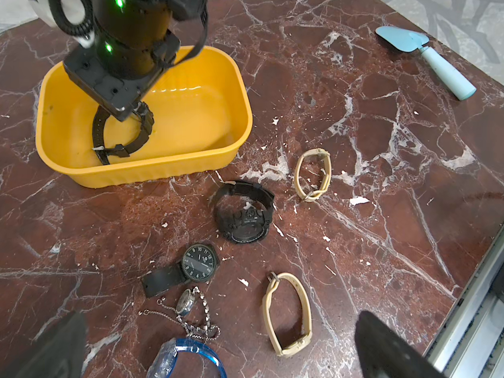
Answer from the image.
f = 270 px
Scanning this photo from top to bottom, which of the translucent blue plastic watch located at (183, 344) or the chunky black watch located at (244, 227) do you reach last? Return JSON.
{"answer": "the translucent blue plastic watch"}
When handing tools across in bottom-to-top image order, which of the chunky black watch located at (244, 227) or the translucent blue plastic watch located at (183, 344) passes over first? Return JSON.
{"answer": "the translucent blue plastic watch"}
